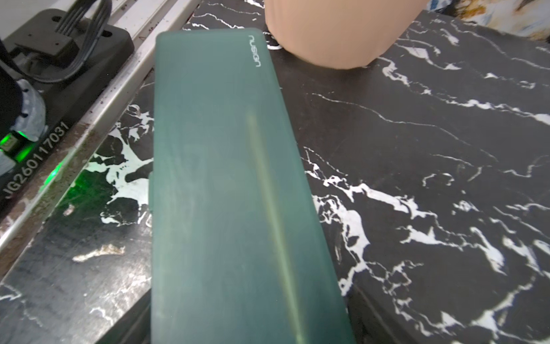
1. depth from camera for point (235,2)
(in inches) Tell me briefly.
Estimated at 7.4 in.
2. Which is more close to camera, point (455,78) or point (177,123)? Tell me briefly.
Point (177,123) is in front.
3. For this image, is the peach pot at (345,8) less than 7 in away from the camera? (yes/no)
yes
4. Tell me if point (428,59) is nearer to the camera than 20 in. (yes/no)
yes
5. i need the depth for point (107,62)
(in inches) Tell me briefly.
The depth is 5.2 in.
